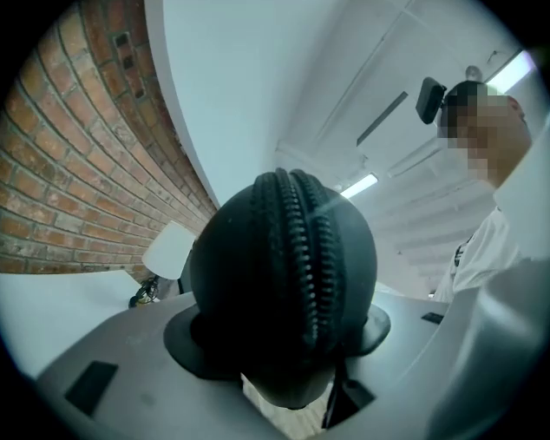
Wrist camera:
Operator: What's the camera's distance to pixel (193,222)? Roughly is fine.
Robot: Approximately 1083 mm.
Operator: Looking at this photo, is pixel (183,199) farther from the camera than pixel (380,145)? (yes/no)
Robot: No.
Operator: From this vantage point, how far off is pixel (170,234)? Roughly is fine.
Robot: Approximately 383 mm.
